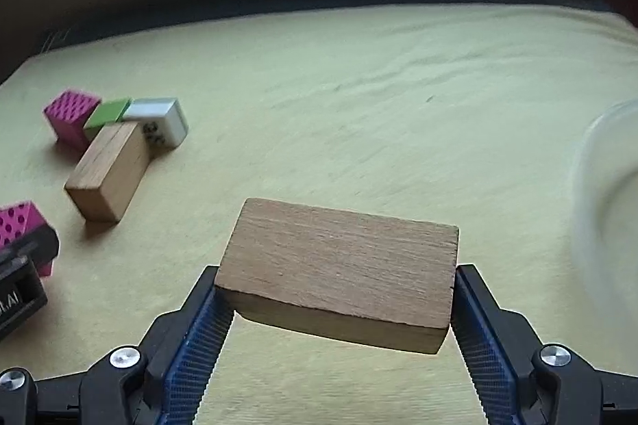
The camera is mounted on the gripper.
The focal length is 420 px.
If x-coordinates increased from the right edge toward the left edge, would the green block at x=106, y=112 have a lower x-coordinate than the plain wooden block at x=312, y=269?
No
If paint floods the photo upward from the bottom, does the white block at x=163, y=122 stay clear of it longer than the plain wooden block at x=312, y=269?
Yes
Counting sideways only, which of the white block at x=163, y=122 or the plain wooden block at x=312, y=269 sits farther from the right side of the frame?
The white block
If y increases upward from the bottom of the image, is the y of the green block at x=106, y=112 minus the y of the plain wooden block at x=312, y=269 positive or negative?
Positive
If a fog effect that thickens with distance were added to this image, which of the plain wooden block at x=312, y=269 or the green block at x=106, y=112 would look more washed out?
The green block
